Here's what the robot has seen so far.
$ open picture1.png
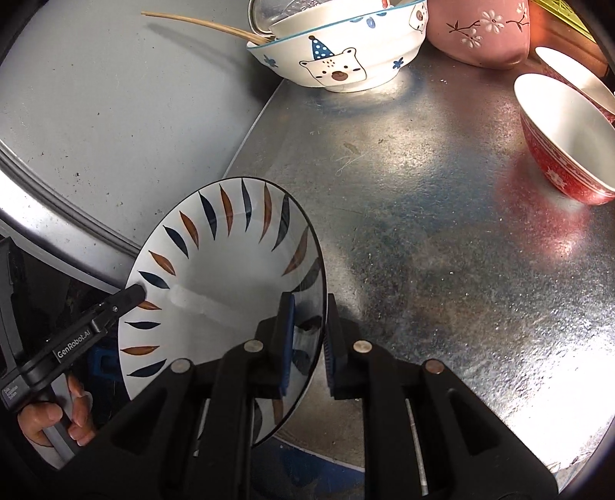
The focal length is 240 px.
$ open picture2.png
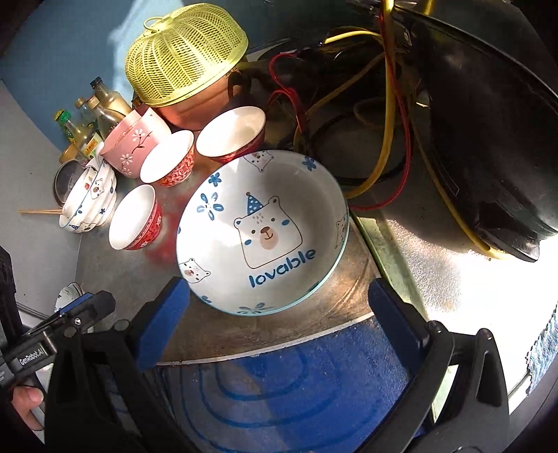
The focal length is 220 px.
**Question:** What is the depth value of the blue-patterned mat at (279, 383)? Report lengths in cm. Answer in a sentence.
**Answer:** The distance from the camera to the blue-patterned mat at (279, 383) comes out to 16.6 cm.

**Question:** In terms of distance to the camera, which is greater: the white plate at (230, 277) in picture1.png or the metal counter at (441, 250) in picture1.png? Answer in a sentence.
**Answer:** Of the white plate at (230, 277) in picture1.png and the metal counter at (441, 250) in picture1.png, the one sitting further away is the white plate.

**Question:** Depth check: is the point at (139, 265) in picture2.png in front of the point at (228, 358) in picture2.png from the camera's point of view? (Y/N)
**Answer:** N

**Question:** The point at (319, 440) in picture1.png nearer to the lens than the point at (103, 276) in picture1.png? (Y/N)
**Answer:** Y

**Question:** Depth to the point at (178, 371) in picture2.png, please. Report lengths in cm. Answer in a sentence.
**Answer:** The image puts the point at (178, 371) in picture2.png at a depth of 19.3 cm.

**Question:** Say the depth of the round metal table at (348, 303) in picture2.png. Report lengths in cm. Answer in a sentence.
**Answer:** In camera coordinates, the round metal table at (348, 303) in picture2.png has a depth of 18.2 cm.

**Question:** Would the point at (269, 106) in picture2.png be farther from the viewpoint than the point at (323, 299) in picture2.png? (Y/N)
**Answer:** Y

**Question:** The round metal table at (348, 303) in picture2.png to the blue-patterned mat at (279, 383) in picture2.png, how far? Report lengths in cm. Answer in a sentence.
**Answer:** The direct distance between the round metal table at (348, 303) in picture2.png and the blue-patterned mat at (279, 383) in picture2.png works out to 10.7 cm.

